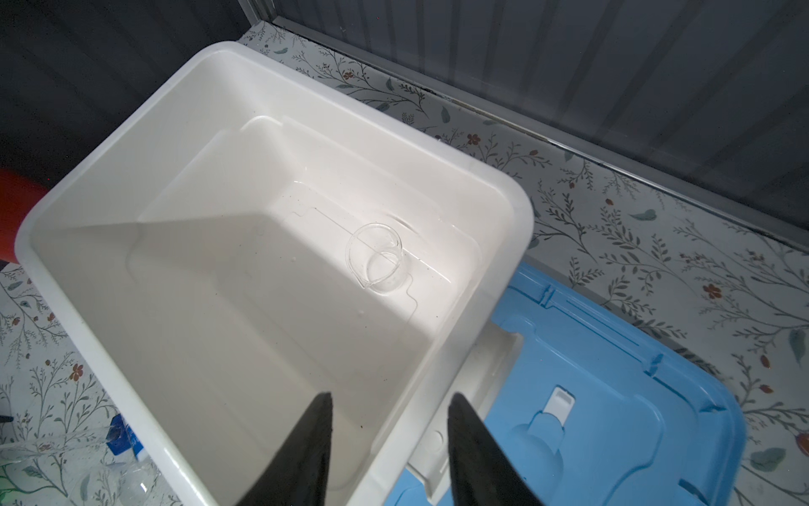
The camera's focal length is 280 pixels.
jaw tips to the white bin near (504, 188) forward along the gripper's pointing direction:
10.7 centimeters
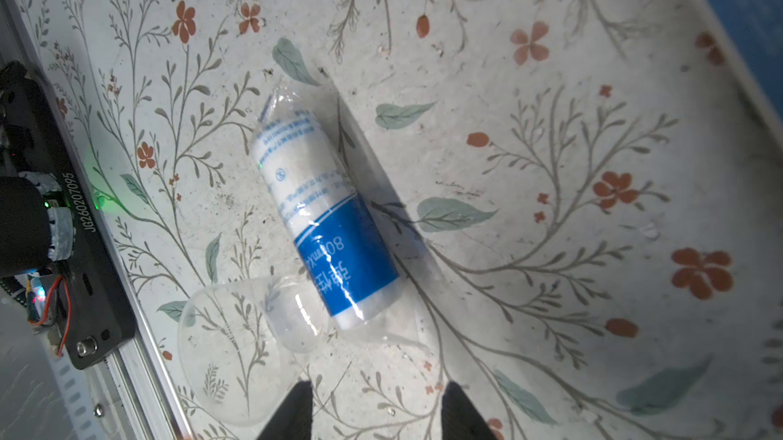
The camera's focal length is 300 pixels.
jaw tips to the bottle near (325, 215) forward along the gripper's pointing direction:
4.3 centimeters
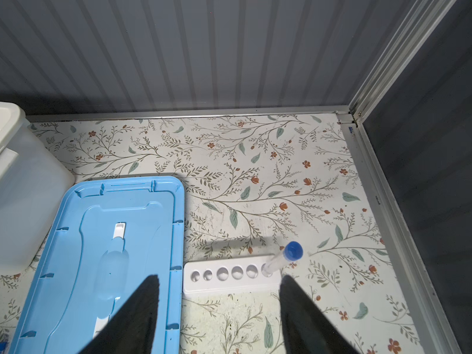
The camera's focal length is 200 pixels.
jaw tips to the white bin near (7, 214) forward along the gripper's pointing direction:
18.2 centimeters
